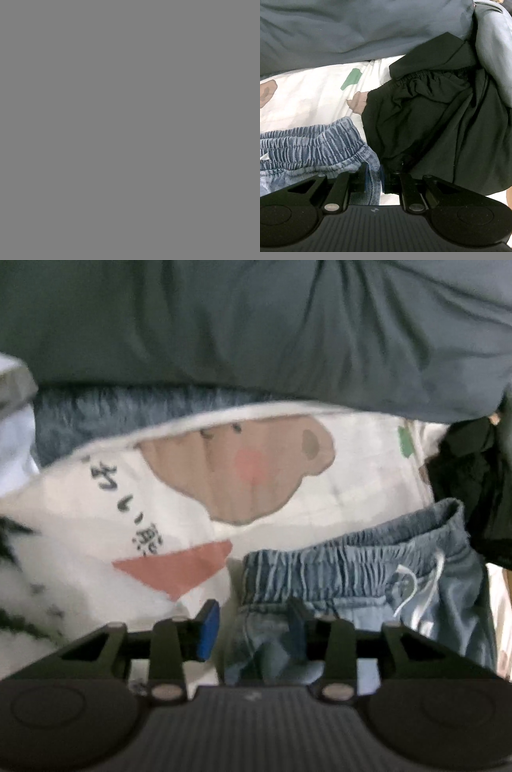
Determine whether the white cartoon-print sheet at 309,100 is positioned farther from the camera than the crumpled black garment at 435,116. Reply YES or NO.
YES
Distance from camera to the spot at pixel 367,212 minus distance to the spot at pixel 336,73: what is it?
-204 millimeters
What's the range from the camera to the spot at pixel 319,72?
256 millimeters
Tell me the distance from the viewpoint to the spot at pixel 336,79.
250 millimeters
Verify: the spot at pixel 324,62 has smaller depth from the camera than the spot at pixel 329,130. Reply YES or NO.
NO
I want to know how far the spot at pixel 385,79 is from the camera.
242 millimeters
